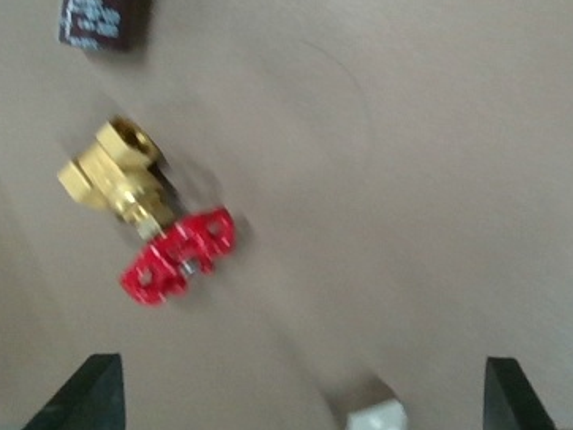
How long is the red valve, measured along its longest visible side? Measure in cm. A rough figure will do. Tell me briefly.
5 cm or so.

